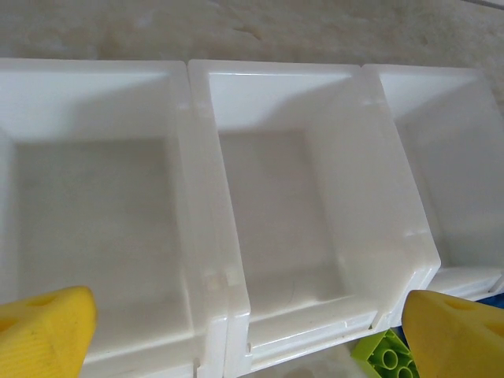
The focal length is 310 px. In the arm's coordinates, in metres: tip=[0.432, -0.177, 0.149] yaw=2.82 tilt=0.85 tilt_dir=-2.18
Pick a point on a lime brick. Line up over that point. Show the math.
Lime brick: pixel (386, 360)
Where the gripper would land: (211, 304)
Gap right in the image ≈ 0.143 m
Gap up in the image ≈ -0.038 m
Image right, in the arm's axes = (cos(yaw), sin(yaw)) = (cos(2.82), sin(2.82)) = (-0.949, 0.316)
Image up, in the arm's axes = (-sin(yaw), cos(yaw)) = (-0.316, -0.949)
Move = gap right · image right + gap up · image up = 0.143 · (-0.949, 0.316) + (-0.038) · (-0.316, -0.949) = (-0.124, 0.081) m
Goal = tip + move = (0.432, -0.177) + (-0.124, 0.081) = (0.308, -0.096) m
Length of the move = √((-0.124)² + 0.081²) = 0.148 m
Lined up before moving (within 0.02 m)? 0.148 ≥ 0.02, so no
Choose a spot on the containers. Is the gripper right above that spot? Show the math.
Containers: pixel (213, 260)
Where the gripper would land: (211, 304)
Gap right in the image ≈ 0.000 m
Gap up in the image ≈ 0.020 m
Image right, in the arm's axes = (cos(yaw), sin(yaw)) = (cos(2.82), sin(2.82)) = (-0.949, 0.316)
Image up, in the arm's axes = (-sin(yaw), cos(yaw)) = (-0.316, -0.949)
Move = gap right · image right + gap up · image up = 0.000 · (-0.949, 0.316) + 0.020 · (-0.316, -0.949) = (-0.006, -0.019) m
Goal = tip + move = (0.432, -0.177) + (-0.006, -0.019) = (0.426, -0.196) m
Length of the move = √((-0.006)² + (-0.019)²) = 0.01992 m
Lined up (within 0.02 m)? 0.01992 < 0.02, so yes
